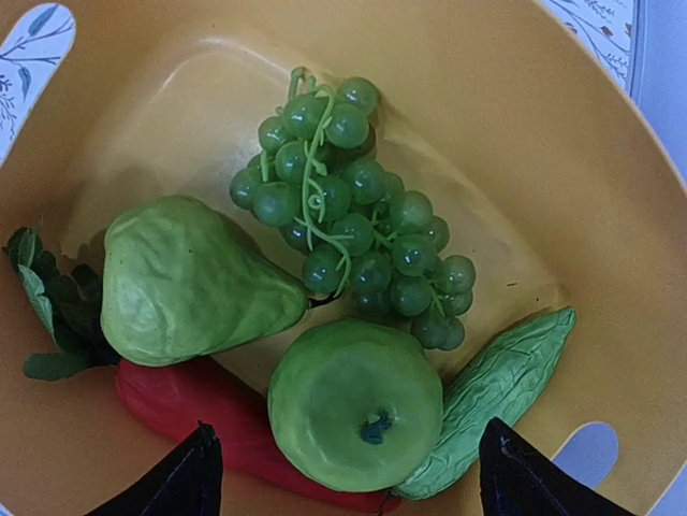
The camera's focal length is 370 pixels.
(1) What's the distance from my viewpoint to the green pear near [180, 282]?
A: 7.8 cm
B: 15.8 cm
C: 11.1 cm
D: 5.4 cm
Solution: C
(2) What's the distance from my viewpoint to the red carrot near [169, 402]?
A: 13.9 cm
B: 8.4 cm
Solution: A
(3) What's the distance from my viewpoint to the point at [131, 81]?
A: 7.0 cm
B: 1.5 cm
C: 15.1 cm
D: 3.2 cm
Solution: C
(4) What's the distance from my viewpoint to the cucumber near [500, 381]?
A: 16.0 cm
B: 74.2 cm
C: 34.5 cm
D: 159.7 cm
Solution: A
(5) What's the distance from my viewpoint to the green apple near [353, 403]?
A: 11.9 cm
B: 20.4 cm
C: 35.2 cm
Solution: A
